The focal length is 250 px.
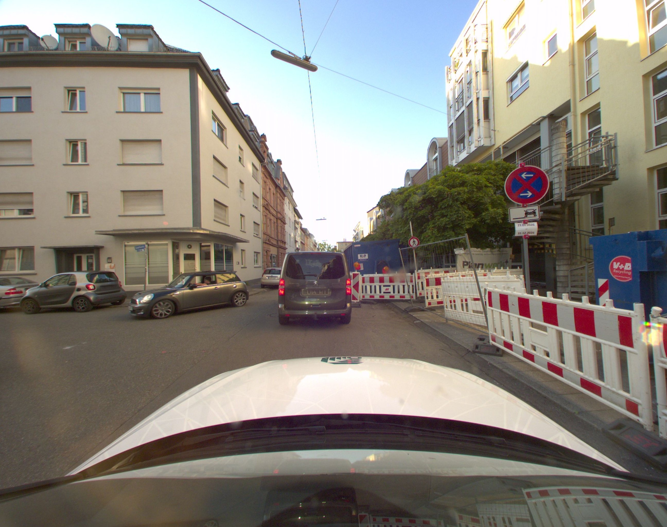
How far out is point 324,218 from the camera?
3212 cm

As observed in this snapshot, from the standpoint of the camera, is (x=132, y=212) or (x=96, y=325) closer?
(x=96, y=325)

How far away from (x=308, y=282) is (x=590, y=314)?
15.5 ft

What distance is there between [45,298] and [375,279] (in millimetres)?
12568

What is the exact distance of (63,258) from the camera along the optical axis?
43.2 ft

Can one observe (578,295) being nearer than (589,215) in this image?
Yes

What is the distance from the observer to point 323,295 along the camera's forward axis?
598 centimetres

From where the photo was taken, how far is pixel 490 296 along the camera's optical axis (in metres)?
4.05

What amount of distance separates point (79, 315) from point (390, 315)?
1081 cm

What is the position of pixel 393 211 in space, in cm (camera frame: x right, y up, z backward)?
(268, 246, -1218)

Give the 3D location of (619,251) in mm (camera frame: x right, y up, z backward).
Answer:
(3647, 131, -3235)

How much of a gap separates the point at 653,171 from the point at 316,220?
90.7 ft

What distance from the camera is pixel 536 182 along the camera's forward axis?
3.87 m

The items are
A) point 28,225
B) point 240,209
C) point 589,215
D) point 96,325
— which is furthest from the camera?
point 240,209

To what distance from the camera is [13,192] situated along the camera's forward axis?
1302cm

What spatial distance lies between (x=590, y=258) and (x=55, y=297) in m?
15.4

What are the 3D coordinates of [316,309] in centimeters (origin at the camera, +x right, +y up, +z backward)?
(-51, -112, -587)

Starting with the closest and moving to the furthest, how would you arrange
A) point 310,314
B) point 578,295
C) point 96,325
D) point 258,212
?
1. point 578,295
2. point 310,314
3. point 96,325
4. point 258,212

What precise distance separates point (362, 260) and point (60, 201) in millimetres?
16137

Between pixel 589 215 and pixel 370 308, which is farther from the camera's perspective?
pixel 589 215

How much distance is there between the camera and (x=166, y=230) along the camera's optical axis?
40.7ft

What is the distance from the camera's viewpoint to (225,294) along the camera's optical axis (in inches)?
357

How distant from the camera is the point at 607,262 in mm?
3467
